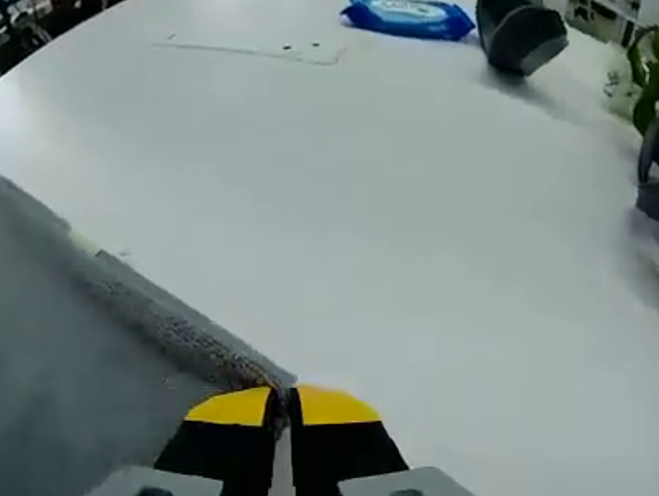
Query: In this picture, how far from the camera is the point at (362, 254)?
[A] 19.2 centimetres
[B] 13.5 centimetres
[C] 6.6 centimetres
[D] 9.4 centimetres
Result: A
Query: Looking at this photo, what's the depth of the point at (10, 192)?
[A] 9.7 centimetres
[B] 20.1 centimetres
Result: B
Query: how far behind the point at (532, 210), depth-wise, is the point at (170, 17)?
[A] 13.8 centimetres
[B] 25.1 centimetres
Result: B
